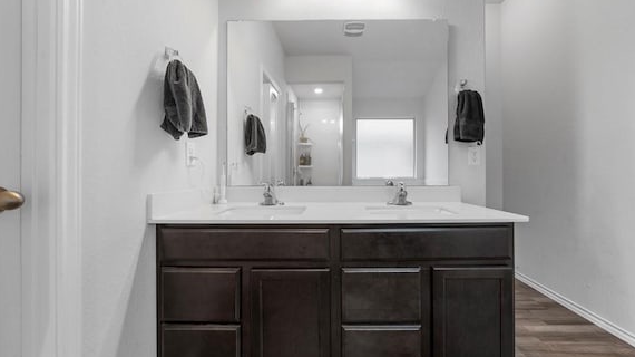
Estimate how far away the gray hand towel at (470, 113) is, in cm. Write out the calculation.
Edge pixels: (472, 89), (467, 143)
True span ≈ 31.9 cm
Apparent span = √((472 - 467)² + (143 - 89)²) = 54 px
Focal length ≈ 370 px
Depth = focal length · true span / apparent span = 370 · 31.9 / 54 = 218.6 cm
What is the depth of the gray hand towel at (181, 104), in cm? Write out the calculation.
Edge pixels: (172, 59), (179, 139)
True span ≈ 34.3 cm
Apparent span = √((179 - 172)² + (139 - 59)²) = 80 px
Depth = focal length · true span / apparent span = 370 · 34.3 / 80 = 158.6 cm
